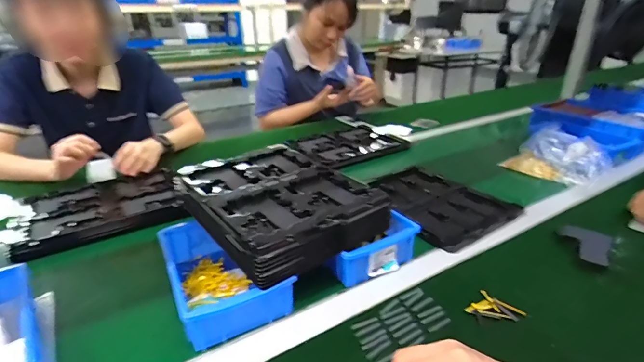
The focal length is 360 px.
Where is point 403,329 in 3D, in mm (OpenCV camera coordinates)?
(97, 178, 427)

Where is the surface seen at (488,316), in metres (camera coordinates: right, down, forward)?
(0.206, 0.169, 0.444)

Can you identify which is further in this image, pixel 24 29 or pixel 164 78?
pixel 164 78

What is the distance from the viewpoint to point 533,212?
0.663m

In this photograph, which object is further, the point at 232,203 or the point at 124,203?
the point at 124,203

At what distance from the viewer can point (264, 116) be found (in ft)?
4.566

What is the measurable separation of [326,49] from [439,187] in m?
0.804

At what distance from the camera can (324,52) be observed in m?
1.354

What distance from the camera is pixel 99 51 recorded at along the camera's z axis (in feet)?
3.111

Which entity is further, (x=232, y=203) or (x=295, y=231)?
(x=232, y=203)

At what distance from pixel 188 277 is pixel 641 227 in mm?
742

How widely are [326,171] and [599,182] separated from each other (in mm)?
614

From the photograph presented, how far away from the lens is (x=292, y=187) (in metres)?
0.534

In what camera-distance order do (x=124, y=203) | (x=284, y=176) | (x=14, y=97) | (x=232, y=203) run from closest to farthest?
1. (x=232, y=203)
2. (x=284, y=176)
3. (x=124, y=203)
4. (x=14, y=97)

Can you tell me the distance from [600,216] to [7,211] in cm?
109.3

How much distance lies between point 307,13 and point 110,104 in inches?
28.73

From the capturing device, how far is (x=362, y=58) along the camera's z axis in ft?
4.686

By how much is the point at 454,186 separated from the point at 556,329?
37.1 centimetres

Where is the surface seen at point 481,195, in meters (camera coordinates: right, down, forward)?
(0.319, 0.029, 0.715)

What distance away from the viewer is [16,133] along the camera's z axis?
0.855 meters

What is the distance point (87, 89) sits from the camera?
0.941 m

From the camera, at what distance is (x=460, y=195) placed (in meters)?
0.756

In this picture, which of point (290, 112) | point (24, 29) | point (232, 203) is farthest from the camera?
point (290, 112)
